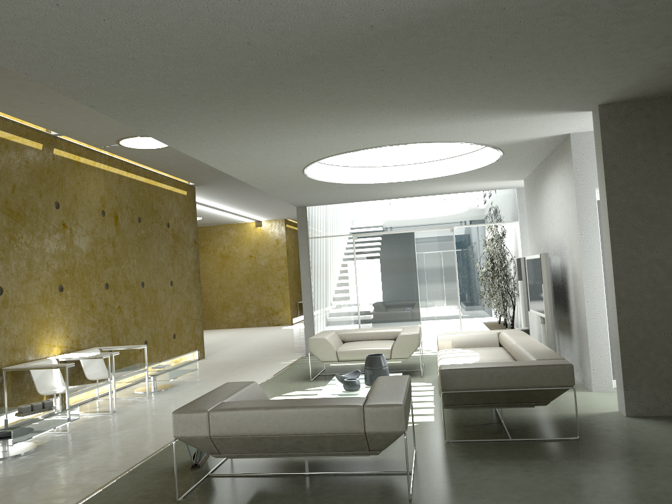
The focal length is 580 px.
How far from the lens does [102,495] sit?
12.8 feet

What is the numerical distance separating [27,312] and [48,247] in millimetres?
828

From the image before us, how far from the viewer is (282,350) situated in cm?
1155

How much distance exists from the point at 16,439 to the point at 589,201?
5.78 m

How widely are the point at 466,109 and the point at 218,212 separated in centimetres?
1138

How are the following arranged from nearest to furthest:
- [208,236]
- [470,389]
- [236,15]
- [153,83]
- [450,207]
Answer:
[236,15] < [153,83] < [470,389] < [450,207] < [208,236]

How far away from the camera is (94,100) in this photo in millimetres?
4079

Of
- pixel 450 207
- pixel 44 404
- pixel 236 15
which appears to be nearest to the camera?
pixel 236 15

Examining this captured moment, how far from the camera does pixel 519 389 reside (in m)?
4.50

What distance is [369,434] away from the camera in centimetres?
349

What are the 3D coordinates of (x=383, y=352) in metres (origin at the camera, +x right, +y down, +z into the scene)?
(0.62, 1.31, 7.56)

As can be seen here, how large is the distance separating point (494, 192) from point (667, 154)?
16.8 ft

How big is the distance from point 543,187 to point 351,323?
4.23 m

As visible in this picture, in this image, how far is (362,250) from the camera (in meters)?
10.4

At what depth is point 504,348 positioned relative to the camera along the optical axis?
659cm

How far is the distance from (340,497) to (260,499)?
506 mm

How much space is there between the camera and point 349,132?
215 inches

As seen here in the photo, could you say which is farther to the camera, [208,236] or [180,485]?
[208,236]

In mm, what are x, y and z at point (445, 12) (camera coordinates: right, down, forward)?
(578, -1262, 3061)

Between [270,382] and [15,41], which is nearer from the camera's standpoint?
[15,41]

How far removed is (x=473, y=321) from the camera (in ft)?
48.9

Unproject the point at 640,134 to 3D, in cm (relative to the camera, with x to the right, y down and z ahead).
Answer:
(263, -101, 502)
